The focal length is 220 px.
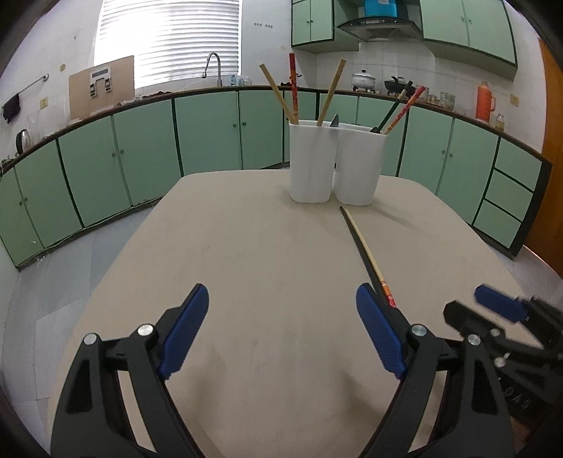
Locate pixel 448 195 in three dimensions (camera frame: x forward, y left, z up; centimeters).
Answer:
(124.0, -121.5, 26.5)

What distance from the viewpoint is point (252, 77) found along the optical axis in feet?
6.070

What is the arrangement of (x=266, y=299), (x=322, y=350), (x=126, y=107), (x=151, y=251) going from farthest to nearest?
(x=126, y=107) → (x=151, y=251) → (x=266, y=299) → (x=322, y=350)

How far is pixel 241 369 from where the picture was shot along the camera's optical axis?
0.428 ft

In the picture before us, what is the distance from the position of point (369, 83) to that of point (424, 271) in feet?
6.811

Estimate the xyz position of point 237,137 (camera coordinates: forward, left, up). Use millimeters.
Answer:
(1542, 353, 728)

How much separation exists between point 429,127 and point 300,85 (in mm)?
1727

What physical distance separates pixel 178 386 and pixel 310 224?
23.8cm

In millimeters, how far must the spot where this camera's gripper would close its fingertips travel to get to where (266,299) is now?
62

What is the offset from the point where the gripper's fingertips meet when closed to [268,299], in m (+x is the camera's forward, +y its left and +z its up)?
(0.054, 0.012, -0.026)

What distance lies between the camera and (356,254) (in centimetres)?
23.6

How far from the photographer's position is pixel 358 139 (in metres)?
0.271

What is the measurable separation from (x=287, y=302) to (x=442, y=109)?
1645 millimetres

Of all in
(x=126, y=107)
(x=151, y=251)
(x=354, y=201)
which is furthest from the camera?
(x=126, y=107)

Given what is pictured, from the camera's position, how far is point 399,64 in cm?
144.4

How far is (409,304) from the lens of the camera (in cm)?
17.3

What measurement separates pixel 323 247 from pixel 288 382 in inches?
6.13

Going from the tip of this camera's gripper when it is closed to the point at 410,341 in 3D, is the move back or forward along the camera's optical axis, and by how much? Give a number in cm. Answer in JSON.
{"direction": "back", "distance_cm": 6.4}

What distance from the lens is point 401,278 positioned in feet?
0.662

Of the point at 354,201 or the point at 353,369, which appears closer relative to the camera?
the point at 353,369

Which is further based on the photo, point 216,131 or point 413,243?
point 216,131

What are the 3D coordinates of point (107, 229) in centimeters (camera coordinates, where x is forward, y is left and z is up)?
(114.2, 122.0, 1.3)

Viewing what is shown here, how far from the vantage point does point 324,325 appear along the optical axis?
162 millimetres

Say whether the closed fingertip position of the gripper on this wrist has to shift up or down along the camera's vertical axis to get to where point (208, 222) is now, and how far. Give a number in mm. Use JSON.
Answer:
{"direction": "up", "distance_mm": 47}

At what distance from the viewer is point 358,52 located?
1.707 m

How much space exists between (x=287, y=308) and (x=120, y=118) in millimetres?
1509

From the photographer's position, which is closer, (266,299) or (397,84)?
(266,299)
